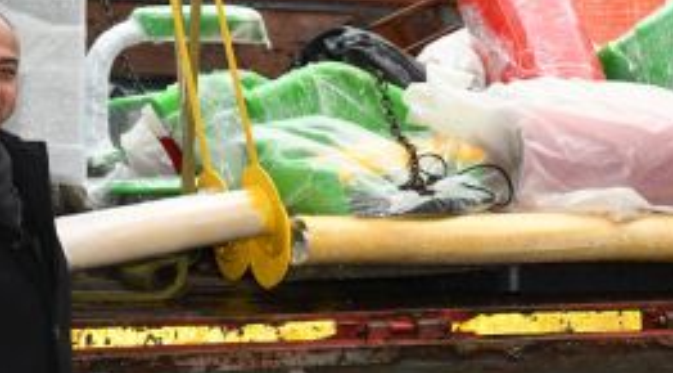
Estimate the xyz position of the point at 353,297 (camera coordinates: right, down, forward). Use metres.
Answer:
(0.04, 0.25, 3.61)

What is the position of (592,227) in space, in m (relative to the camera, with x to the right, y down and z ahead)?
(0.54, 0.09, 3.37)

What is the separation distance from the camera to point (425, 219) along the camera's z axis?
330cm

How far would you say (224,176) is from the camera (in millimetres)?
3573

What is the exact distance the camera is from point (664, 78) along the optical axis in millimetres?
4063

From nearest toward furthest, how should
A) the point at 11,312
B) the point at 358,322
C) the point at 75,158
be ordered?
the point at 11,312, the point at 358,322, the point at 75,158

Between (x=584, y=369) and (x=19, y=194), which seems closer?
(x=19, y=194)

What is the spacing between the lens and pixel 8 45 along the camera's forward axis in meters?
2.32

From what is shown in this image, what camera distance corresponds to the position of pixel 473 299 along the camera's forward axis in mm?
3511

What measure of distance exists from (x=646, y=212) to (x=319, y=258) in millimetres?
782

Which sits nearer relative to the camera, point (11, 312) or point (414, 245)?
point (11, 312)

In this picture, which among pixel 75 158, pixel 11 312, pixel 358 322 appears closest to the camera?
pixel 11 312

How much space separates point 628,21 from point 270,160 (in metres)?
1.74

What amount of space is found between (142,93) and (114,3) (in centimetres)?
36

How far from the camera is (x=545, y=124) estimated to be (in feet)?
11.4

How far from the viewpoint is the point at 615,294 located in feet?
11.6

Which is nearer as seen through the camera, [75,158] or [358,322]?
[358,322]

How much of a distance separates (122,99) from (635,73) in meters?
1.42

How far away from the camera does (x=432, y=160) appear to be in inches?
138

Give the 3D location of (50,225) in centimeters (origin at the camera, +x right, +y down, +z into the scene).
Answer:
(-43, 6, 243)

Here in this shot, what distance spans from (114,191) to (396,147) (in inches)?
29.3

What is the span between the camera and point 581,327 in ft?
10.7

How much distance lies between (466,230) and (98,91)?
4.05 ft
